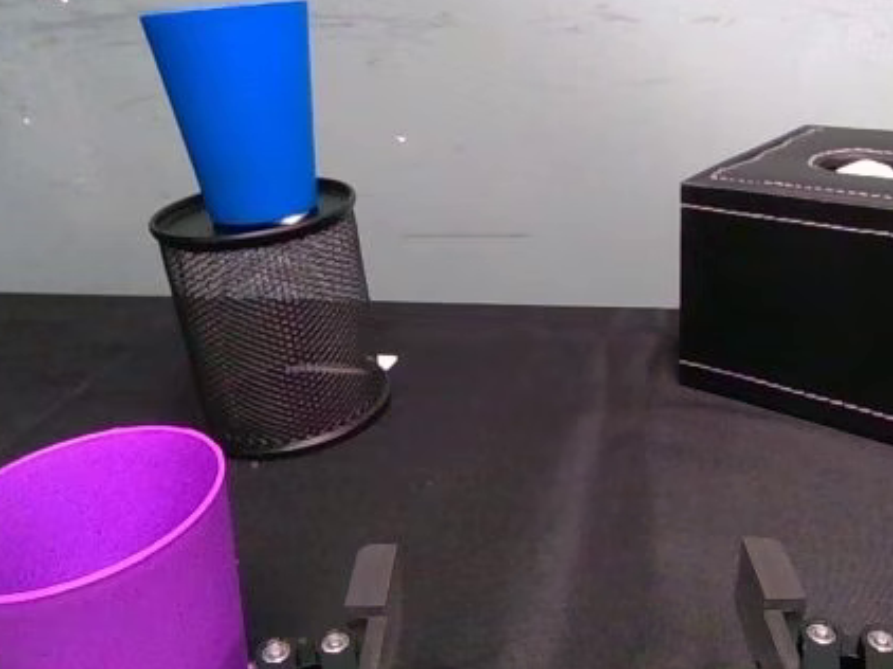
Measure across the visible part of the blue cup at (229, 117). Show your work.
Real span ≈ 5.0 cm
Edges: (178, 123), (311, 110)
Span in the image = √((311 - 178)² + (123 - 110)²) = 134 px
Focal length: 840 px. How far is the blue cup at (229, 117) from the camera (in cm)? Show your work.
Depth = focal length × real span / span in the image = 840 × 5.0 / 134 = 31.3 cm
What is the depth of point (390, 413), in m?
0.379
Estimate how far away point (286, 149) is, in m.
0.326
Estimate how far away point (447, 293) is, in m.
0.809
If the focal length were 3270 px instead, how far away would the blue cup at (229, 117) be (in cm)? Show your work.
Depth = focal length × real span / span in the image = 3270 × 5.0 / 134 = 122.0 cm
